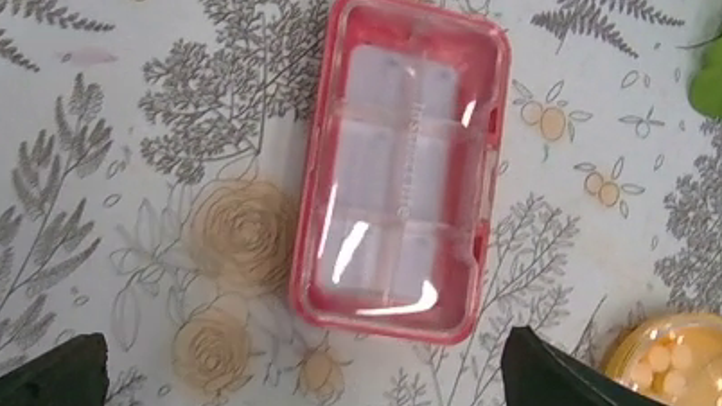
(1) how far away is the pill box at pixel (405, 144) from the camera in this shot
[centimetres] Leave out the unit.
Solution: 25.4
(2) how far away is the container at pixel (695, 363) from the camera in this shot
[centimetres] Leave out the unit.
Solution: 27.5
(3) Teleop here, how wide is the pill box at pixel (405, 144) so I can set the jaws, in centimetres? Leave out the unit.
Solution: 6.7
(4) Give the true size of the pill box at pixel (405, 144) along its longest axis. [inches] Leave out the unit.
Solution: 4.4
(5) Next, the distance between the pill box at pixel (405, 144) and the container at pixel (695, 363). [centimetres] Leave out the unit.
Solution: 14.5
